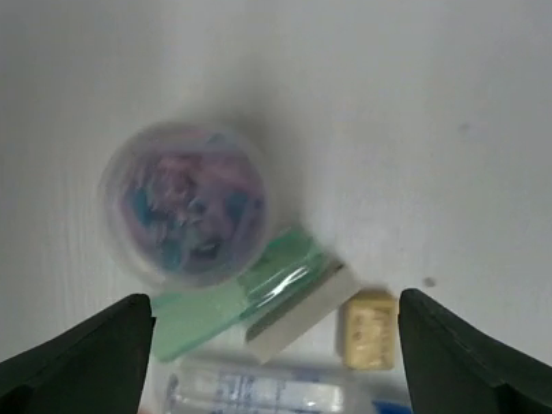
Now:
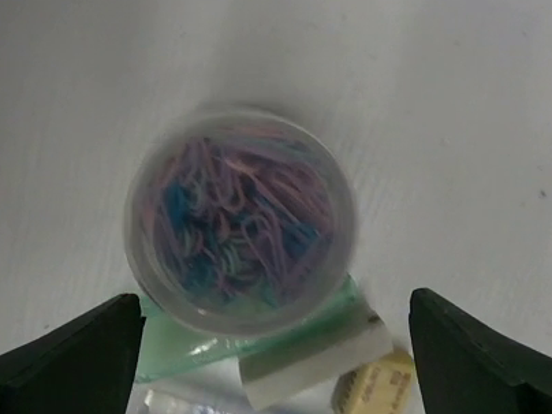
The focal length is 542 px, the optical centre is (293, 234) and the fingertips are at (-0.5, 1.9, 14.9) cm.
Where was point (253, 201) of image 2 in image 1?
[196, 186]
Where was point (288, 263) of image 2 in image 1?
[233, 226]
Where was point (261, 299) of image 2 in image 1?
[221, 263]
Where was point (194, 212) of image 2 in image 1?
[155, 207]
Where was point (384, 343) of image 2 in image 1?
[355, 285]
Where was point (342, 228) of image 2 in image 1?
[268, 189]
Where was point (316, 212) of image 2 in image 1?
[247, 183]
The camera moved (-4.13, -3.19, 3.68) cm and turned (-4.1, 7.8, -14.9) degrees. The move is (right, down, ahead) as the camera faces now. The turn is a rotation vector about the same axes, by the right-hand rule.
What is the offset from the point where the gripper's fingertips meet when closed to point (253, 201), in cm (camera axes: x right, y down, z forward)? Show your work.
Match in image 1: (196, 186)
Lens distortion: small
Corrected for the turn = (196, 186) rotated by (4.1, -7.8, 14.9) degrees = (139, 110)
Shift in x = 139 − 253 = -114 px
Pixels from centre = 139 − 293 = -154 px
Depth = (focal length × move right − pixels from centre × move ahead) / shift = (542 × (-4.13) − (-154) × 3.68) / (-114) = (-2238.46 − (-566.72)) / (-114) = -1671.74 / (-114) = 14.7 cm
Right of the camera = (x − centre x) × depth / focal length = (253 − 293) × 14.7 / 542 = -1.1 cm
Down from the camera = (y − centre y) × depth / focal length = (201 − 234) × 14.7 / 542 = -0.9 cm
Offset = (right, down, depth) − fingertips = (-1.1, -0.9, 14.7) − (-0.5, 1.9, 14.9) = (-0.6, -2.8, -0.2) cm
Would the fingertips close on that exact spot? no
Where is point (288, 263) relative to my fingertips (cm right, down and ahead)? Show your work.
Match in image 1: (233, 226)
Lens distortion: small
Corrected for the turn = (233, 226) rotated by (4.1, -7.8, 14.9) degrees = (166, 161)
Shift in x = 166 − 288 = -122 px
Pixels from centre = 166 − 293 = -127 px
Depth = (focal length × move right − pixels from centre × move ahead) / shift = (542 × (-4.13) − (-127) × 3.68) / (-122) = (-2238.46 − (-467.36)) / (-122) = -1771.1 / (-122) = 14.5 cm
Right of the camera = (x − centre x) × depth / focal length = (288 − 293) × 14.5 / 542 = -0.1 cm
Down from the camera = (y − centre y) × depth / focal length = (263 − 234) × 14.5 / 542 = 0.8 cm
Offset = (right, down, depth) − fingertips = (-0.1, 0.8, 14.5) − (-0.5, 1.9, 14.9) = (0.4, -1.1, -0.4) cm
Would the fingertips close on that exact spot? maybe
